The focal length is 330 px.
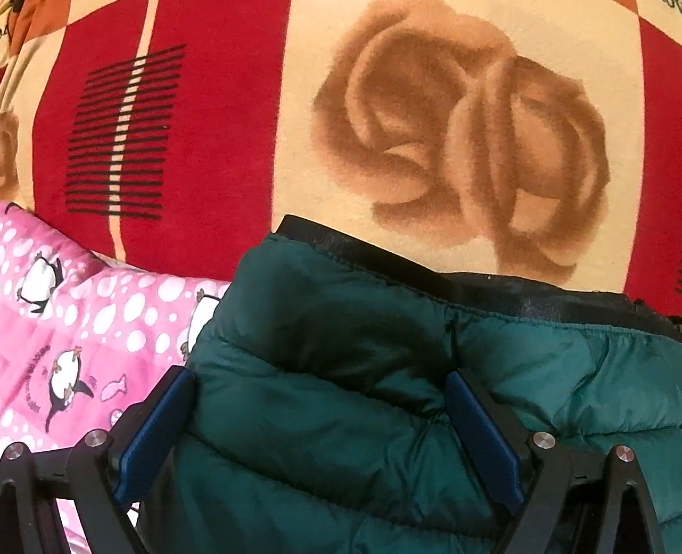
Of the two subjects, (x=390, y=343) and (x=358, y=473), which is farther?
(x=390, y=343)

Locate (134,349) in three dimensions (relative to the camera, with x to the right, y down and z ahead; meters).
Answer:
(-0.121, 0.043, 0.163)

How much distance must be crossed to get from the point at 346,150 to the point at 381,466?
16.0 centimetres

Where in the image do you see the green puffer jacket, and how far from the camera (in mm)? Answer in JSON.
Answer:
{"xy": [377, 418], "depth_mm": 105}

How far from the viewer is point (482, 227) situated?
0.605ft

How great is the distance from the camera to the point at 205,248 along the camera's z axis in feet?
0.69

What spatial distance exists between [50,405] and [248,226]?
179mm

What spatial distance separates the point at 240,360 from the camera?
0.372 feet

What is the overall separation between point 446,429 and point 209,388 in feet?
0.29

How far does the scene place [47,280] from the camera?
188mm

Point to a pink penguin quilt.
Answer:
[5, 343]

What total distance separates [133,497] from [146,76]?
0.27 m

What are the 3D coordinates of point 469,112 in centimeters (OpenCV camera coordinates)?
(7.6, -9.5, 16.3)

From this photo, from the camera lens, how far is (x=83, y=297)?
0.609ft

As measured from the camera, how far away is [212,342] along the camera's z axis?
0.12 m

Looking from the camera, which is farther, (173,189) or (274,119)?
(173,189)

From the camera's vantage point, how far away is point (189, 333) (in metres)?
0.18

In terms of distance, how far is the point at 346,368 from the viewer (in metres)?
0.12

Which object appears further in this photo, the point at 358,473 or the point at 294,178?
the point at 294,178
